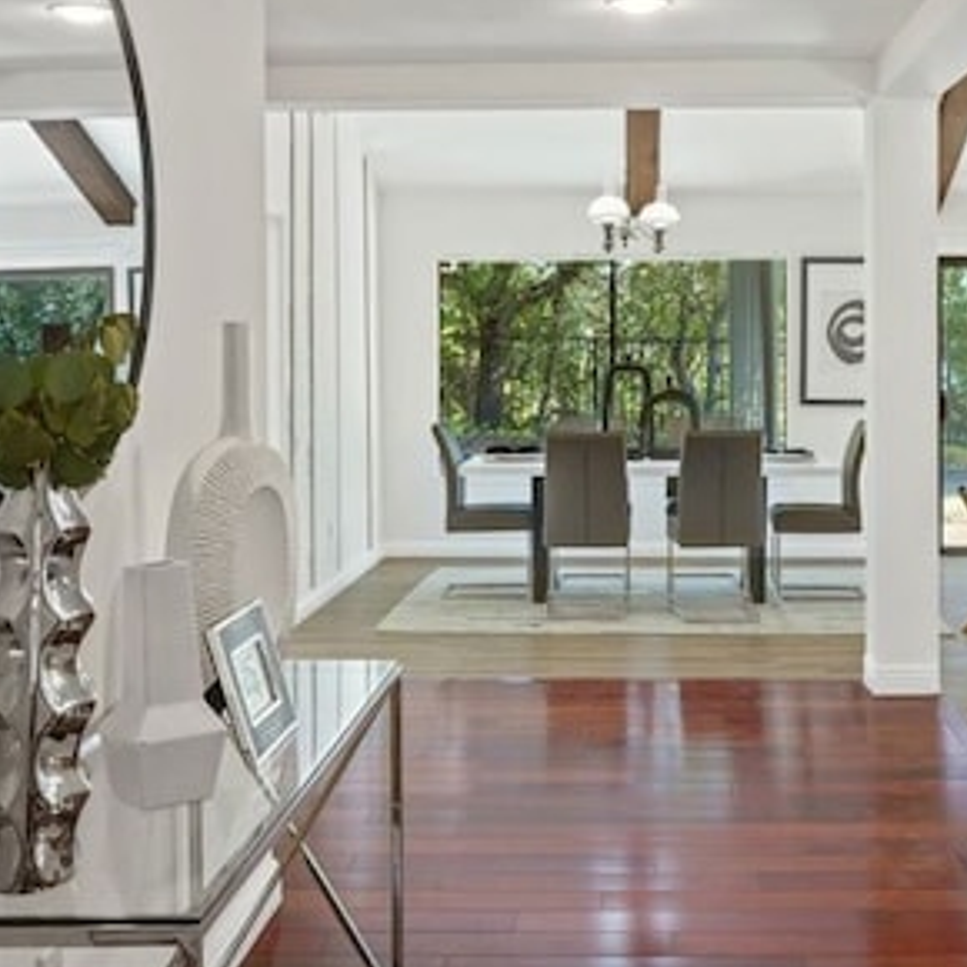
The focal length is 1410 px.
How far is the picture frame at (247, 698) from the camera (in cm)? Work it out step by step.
Opposite edges: (232, 611), (278, 794)
Real size ≈ 26.3 cm
Apparent size = √((278 − 232)² + (794 − 611)²) = 189 px
Distance from the camera = focal length × real size ÷ apparent size = 1410 × 26.3 ÷ 189 = 196.2 cm
